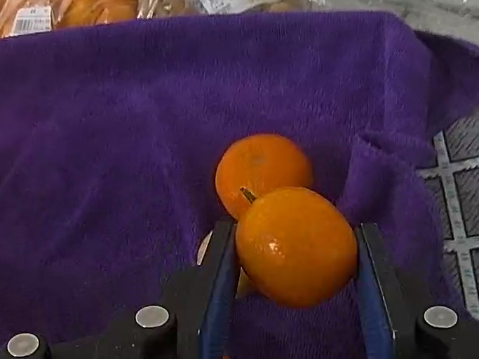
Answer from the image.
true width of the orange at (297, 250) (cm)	2.8
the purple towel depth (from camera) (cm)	22.9
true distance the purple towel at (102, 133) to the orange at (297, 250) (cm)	17.2
